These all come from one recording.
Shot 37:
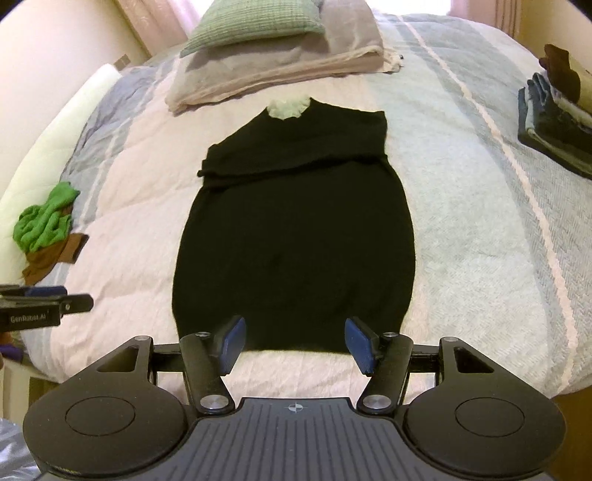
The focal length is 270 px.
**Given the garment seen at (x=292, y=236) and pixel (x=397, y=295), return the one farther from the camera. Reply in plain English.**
Probably the garment seen at (x=292, y=236).

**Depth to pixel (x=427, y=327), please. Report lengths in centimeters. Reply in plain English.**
Looks like 33.4 centimetres.

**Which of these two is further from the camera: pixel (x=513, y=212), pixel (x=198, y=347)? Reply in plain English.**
It's pixel (x=513, y=212).

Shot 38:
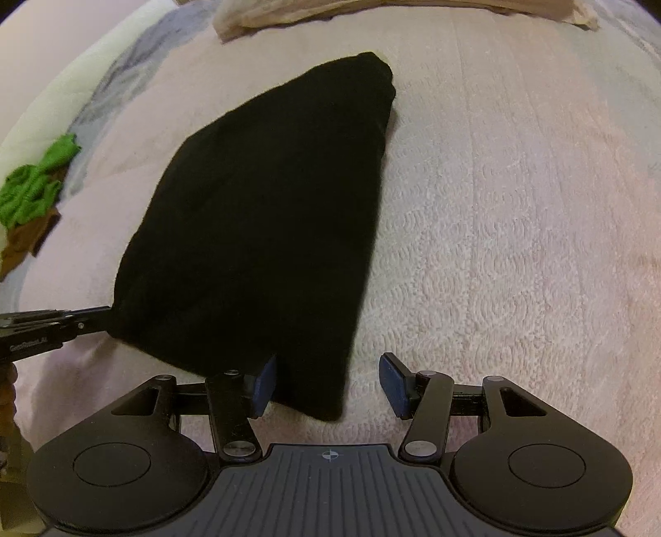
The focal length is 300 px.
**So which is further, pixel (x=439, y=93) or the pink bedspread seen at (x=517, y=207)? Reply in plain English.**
Pixel (x=439, y=93), by depth.

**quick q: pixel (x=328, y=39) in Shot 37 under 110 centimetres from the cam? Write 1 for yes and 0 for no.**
1

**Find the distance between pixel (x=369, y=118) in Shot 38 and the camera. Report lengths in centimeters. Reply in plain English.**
Somewhere near 19.0 centimetres.

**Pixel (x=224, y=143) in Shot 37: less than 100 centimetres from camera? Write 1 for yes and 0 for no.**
1

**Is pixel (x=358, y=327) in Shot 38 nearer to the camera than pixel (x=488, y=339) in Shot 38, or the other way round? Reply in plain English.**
I'd say pixel (x=488, y=339) in Shot 38.

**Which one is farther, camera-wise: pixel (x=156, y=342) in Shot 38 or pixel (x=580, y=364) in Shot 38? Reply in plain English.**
Pixel (x=156, y=342) in Shot 38, by depth.

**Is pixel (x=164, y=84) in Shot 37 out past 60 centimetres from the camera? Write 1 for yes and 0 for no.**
1

